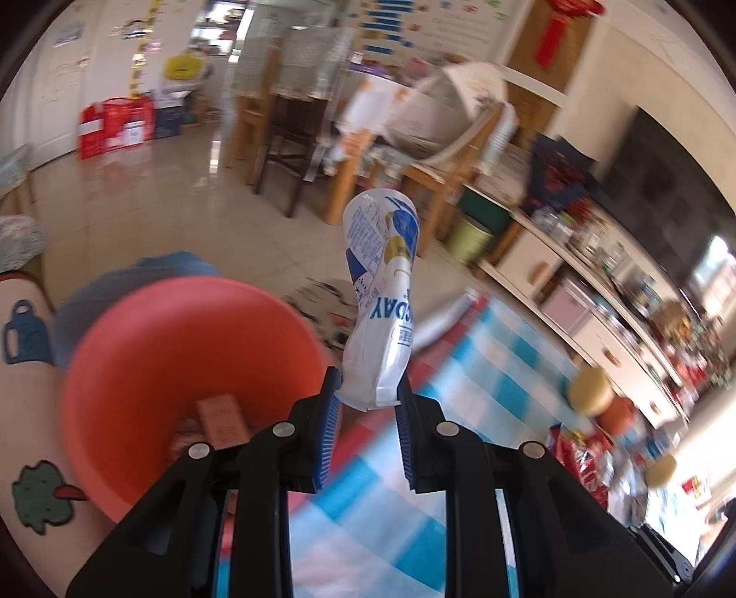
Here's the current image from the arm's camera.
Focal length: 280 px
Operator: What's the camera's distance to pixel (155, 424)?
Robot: about 0.230 metres
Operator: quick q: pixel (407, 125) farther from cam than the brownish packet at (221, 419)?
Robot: yep
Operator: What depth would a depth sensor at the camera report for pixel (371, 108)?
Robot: about 1.000 metres
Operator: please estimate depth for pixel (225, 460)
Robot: about 0.065 metres
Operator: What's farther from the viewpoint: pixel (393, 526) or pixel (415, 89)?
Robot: pixel (415, 89)
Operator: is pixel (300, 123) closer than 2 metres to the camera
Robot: yep
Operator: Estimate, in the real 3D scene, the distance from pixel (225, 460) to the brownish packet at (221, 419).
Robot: about 0.288 metres
